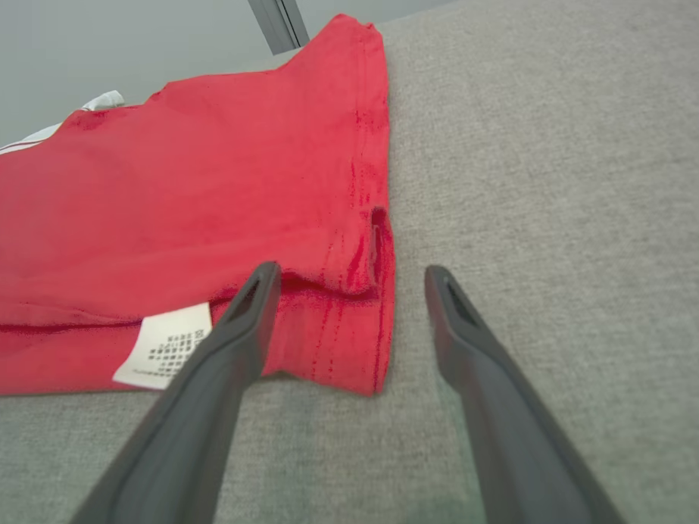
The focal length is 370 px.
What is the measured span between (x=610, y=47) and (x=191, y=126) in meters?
0.241

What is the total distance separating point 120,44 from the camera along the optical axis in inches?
22.31

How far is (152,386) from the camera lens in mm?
127

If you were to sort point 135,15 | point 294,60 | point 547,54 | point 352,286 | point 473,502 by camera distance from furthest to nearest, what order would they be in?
point 135,15
point 294,60
point 547,54
point 352,286
point 473,502

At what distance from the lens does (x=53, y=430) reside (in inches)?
5.41

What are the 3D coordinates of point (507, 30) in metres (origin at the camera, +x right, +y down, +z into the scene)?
(0.093, -0.137, 0.212)

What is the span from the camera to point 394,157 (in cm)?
16.9

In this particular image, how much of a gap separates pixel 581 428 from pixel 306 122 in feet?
0.599

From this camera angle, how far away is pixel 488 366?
2.96 inches

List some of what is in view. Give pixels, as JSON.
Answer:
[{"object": "white care label", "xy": [165, 344]}]

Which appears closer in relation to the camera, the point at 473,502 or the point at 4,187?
the point at 473,502

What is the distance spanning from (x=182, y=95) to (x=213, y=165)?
0.317ft

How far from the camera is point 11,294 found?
16.7 cm

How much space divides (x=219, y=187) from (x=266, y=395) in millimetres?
114

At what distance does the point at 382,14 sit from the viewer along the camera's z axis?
52.0 centimetres

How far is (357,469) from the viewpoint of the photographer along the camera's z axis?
0.104 meters

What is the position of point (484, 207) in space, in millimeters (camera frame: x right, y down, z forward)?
(51, -21, 139)

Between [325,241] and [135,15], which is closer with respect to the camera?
[325,241]
